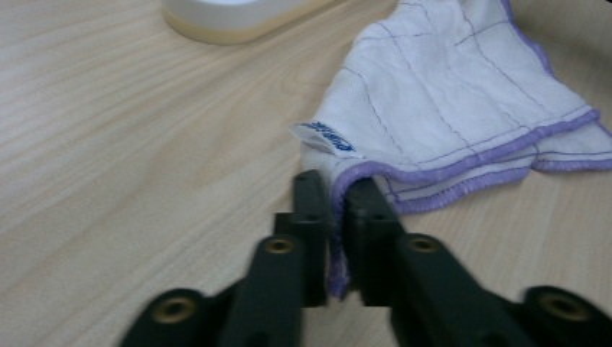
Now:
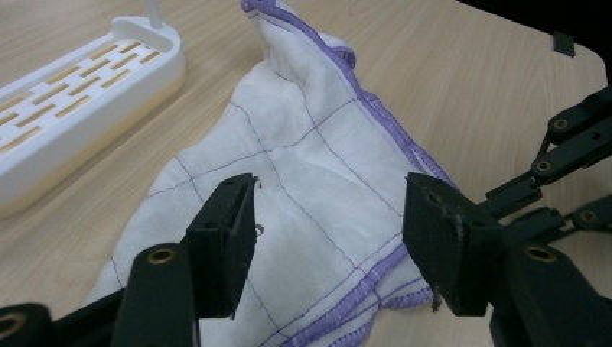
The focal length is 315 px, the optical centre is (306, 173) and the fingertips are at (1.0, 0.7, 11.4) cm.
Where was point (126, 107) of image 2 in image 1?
out of view
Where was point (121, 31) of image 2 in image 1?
out of view
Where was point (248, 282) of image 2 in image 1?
[438, 115]
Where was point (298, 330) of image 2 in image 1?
[483, 150]
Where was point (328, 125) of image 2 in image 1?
[484, 35]
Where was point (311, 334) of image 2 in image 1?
[492, 155]
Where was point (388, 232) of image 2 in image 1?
[542, 115]
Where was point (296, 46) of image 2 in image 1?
out of view
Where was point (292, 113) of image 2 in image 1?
[455, 19]
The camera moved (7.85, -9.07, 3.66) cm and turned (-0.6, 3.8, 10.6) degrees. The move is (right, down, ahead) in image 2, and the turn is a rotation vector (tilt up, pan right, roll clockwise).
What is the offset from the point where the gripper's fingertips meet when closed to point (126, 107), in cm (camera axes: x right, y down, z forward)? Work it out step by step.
Same point in image 1: out of view, so can't triangulate
Estimated depth: about 18.3 cm
Right of the camera: about -10.6 cm
Down from the camera: about -3.9 cm
Offset = (right, down, depth) - fingertips = (-10.6, -3.9, 18.3) - (1.0, 0.7, 11.4) = (-11.6, -4.6, 6.9) cm
Between the fingers? no
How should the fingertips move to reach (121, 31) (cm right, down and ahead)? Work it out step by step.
Same point in image 1: out of view, so can't triangulate
Estimated depth: about 22.1 cm
Right of the camera: about -13.1 cm
Down from the camera: about -10.1 cm
Offset = (right, down, depth) - fingertips = (-13.1, -10.1, 22.1) - (1.0, 0.7, 11.4) = (-14.1, -10.8, 10.7) cm
Between the fingers? no
